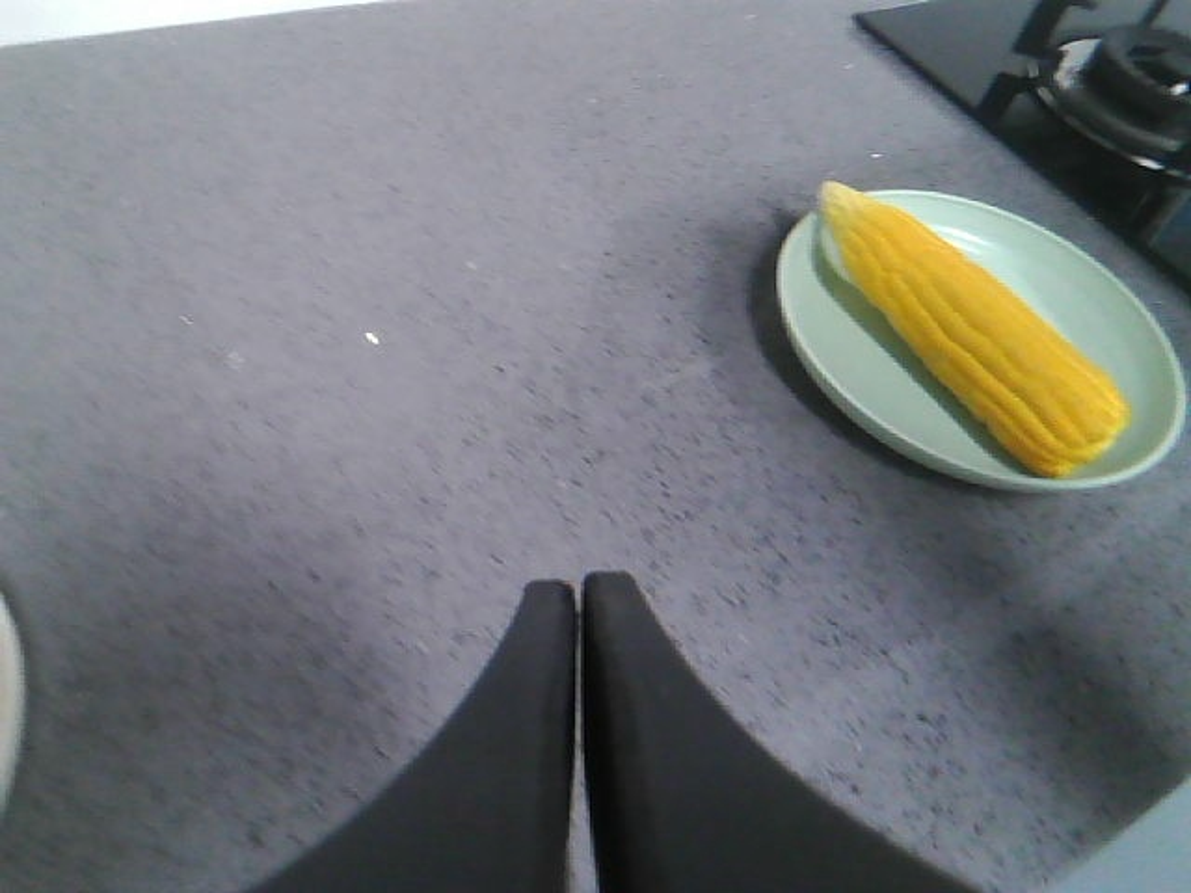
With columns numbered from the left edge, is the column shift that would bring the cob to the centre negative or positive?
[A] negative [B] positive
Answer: [A] negative
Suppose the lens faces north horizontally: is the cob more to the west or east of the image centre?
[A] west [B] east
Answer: [B] east
